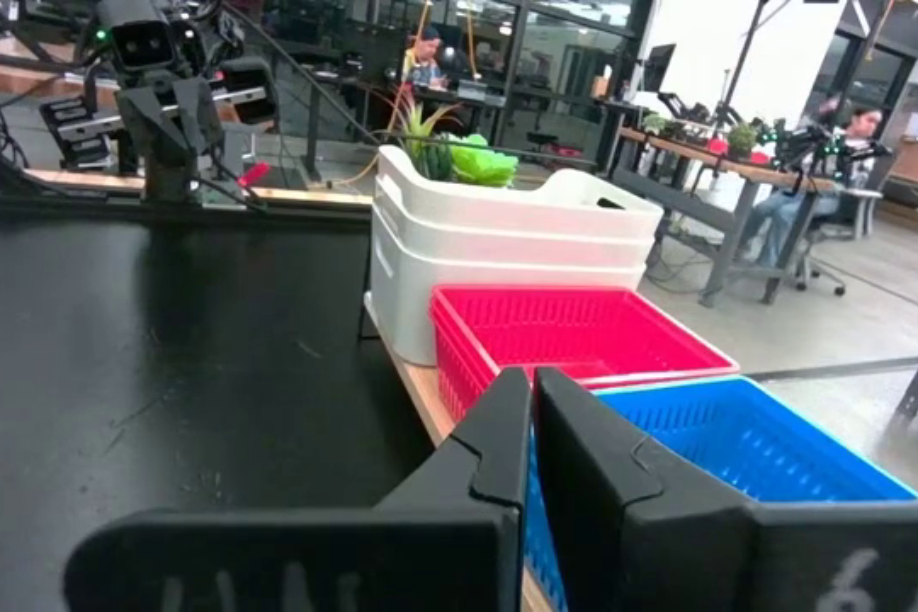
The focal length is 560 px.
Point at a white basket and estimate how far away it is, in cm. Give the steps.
Pixel: (578, 206)
Opposite edges: (377, 180), (660, 217)
Span in pixels = √((660 − 377)² + (217 − 180)²) = 285 px
Actual span ≈ 20.6 cm
Distance from the camera = focal length × actual span / span in pixels = 560 × 20.6 / 285 = 40.5 cm
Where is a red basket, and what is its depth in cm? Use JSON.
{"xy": [592, 330], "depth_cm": 42.3}
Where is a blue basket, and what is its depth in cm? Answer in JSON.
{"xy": [718, 419], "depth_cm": 32.2}
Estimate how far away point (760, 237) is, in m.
3.674
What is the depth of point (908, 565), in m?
0.036
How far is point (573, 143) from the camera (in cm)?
425.3
